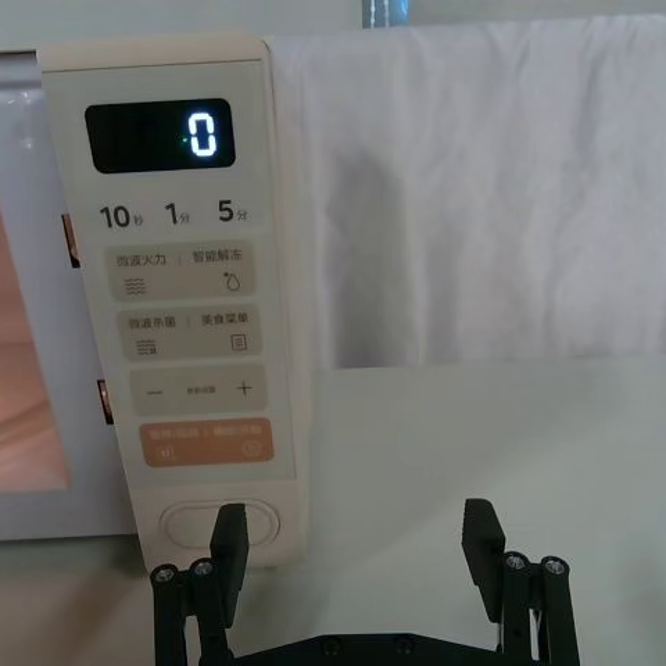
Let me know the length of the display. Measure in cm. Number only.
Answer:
5.2
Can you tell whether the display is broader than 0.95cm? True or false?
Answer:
true
